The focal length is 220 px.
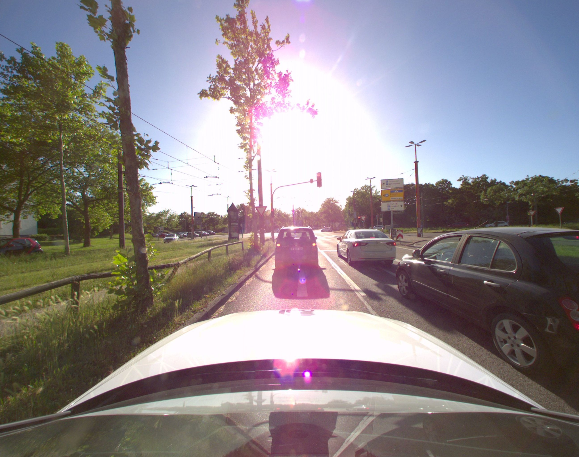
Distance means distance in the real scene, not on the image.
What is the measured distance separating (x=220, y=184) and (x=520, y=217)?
2822 inches

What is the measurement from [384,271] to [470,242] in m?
4.44

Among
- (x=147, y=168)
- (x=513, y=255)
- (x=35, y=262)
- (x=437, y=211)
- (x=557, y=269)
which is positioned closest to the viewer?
(x=557, y=269)

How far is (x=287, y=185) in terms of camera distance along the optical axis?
58.6 feet

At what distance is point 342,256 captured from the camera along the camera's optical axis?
1156 centimetres

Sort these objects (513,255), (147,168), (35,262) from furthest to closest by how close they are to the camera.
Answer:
(35,262), (147,168), (513,255)

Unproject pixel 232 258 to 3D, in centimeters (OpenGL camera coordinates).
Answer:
(-236, -121, -842)

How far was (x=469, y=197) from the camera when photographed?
202ft

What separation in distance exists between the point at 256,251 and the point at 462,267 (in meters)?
10.1

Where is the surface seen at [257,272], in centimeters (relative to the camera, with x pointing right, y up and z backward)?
(-127, -156, -755)

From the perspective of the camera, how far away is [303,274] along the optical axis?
24.6 feet

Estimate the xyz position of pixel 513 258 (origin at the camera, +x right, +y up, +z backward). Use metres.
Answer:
(2.48, -0.35, -2.44)

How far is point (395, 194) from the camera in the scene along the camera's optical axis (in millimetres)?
22024

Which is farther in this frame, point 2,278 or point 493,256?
point 2,278

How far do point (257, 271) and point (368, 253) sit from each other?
4.15 meters

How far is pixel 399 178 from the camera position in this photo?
2192cm

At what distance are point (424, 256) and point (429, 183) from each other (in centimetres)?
7131

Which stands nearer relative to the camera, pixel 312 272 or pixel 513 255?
pixel 513 255

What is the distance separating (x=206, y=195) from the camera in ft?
75.0

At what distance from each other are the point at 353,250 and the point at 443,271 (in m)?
5.03

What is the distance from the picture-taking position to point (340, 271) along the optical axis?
7692 mm

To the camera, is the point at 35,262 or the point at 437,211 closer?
the point at 35,262

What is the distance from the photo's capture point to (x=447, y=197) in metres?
59.0
